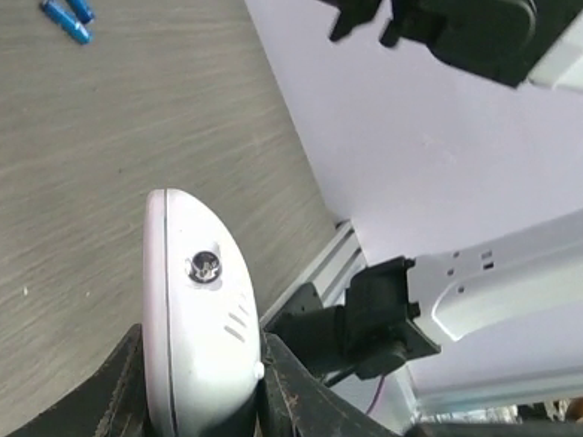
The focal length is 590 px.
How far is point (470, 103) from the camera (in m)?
0.71
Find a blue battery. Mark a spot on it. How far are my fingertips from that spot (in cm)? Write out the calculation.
Where the fingertips would meet: at (205, 337), depth ≈ 14.9 cm
Blue battery: at (54, 9), depth ≈ 42.0 cm
Forward = object depth - fingertip depth = 42.0 - 14.9 = 27.1 cm
Right of the fingertips ≈ -11.5 cm
Down from the fingertips ≈ -20.3 cm
Straight-line distance = √(forward² + right² + down²) = √(27.1² + (-11.5)² + (-20.3)²) = 35.8 cm
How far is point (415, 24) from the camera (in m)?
0.25
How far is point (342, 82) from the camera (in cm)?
75.3
